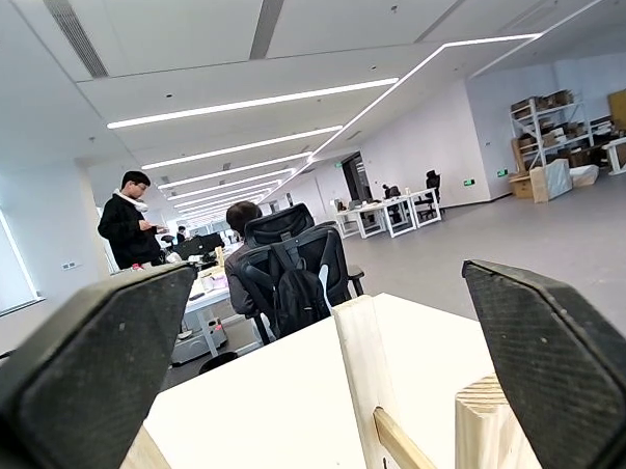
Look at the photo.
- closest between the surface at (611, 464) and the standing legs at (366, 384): surface at (611, 464)
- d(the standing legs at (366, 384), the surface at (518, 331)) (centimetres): 20
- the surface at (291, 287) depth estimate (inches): 51
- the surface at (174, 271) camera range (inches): 3
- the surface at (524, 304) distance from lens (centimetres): 7
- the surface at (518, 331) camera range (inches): 3
